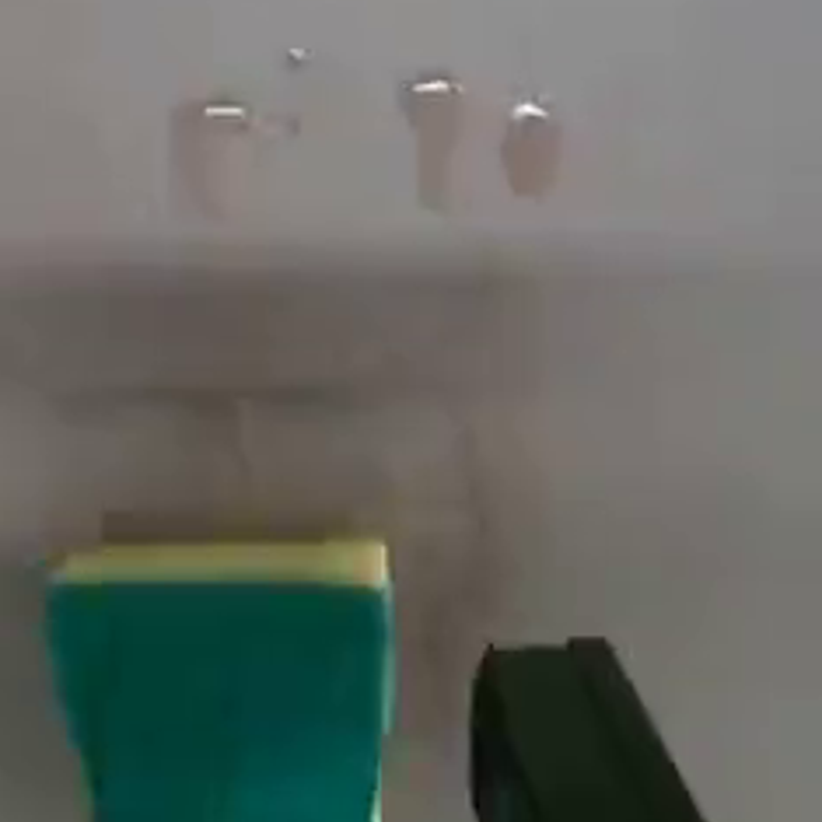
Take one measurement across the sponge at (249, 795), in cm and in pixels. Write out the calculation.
Physical size ~ 5.8 cm
Edge pixels: (88, 799), (378, 793)
Apparent size = sqrt((378 - 88)**2 + (799 - 793)**2) = 290 px
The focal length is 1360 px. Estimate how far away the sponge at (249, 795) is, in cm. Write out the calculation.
Distance from the camera = focal length * physical size / apparent size = 1360 * 5.8 / 290 = 27.2 cm
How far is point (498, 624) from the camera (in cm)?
29.1
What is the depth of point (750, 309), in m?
0.276
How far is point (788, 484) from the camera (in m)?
0.282
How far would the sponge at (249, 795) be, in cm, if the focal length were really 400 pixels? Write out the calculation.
Distance from the camera = focal length * physical size / apparent size = 400 * 5.8 / 290 = 8.0 cm
